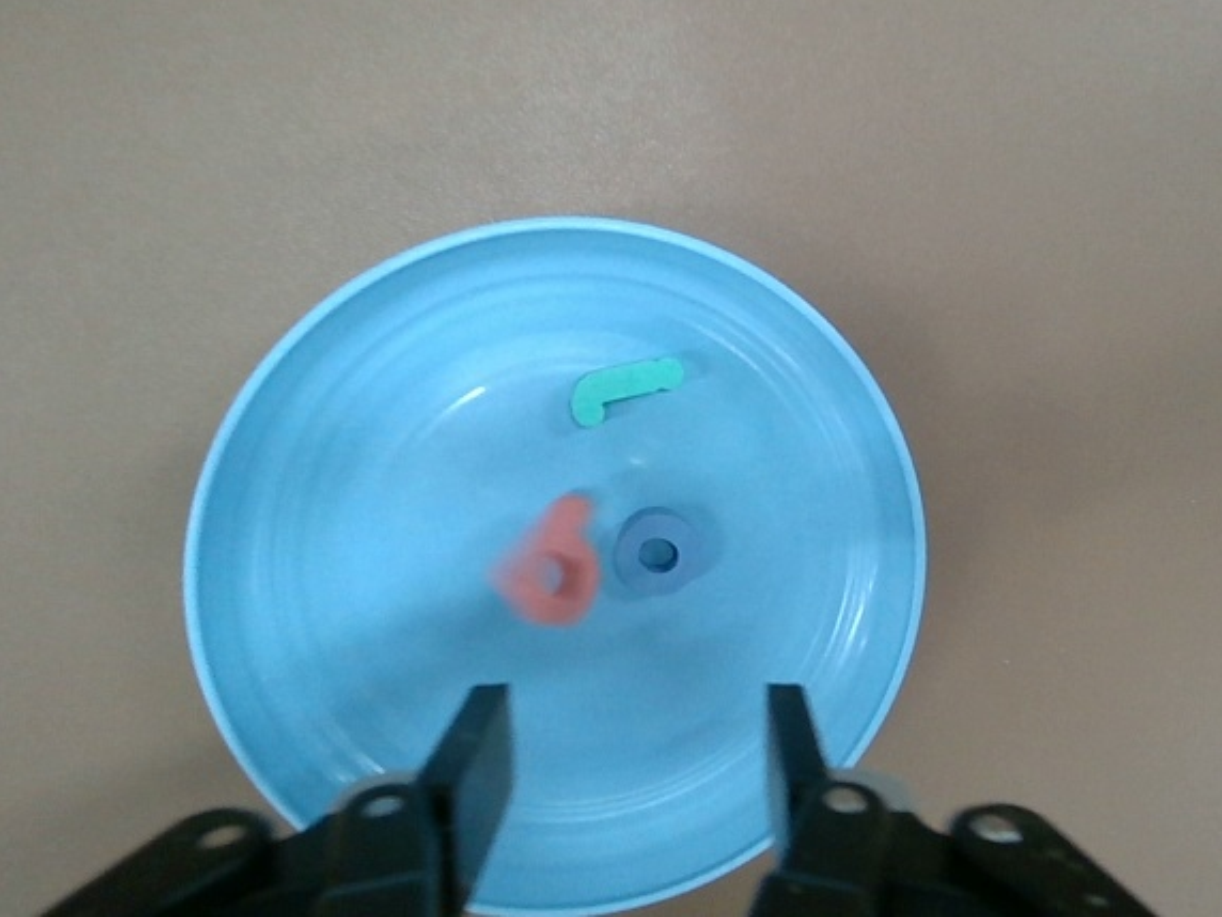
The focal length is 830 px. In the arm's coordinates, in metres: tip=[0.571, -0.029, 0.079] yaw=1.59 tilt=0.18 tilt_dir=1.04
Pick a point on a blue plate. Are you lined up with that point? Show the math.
Blue plate: at (398, 441)
Where the gripper would land: (611, 577)
Error right in the picture ≈ -0.057 m
Error up in the picture ≈ 0.044 m
Picture right, in the arm's axes = (cos(yaw), sin(yaw)) = (cos(1.59), sin(1.59)) = (-0.019, 1.000)
Picture up, in the arm's axes = (-sin(yaw), cos(yaw)) = (-1.000, -0.019)
Move = error right × picture right + error up × picture up = -0.057 × (-0.019, 1.000) + 0.044 × (-1.000, -0.019) = (-0.043, -0.058) m
Target = tip + move = (0.571, -0.029) + (-0.043, -0.058) = (0.528, -0.087) m
Length of the move = √((-0.043)² + (-0.058)²) = 0.072 m
Lined up (within 0.02 m)? 0.072 ≥ 0.02, so no
